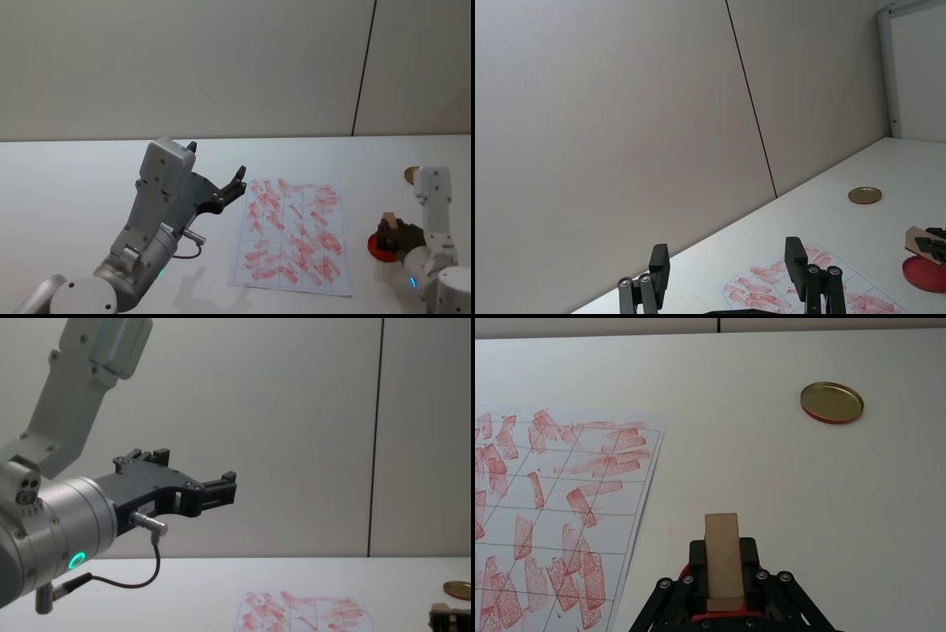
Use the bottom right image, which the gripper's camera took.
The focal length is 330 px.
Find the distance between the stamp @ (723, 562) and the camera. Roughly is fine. 16 centimeters.
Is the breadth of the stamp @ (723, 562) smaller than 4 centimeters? Yes.
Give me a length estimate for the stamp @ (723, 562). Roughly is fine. 5 centimeters.
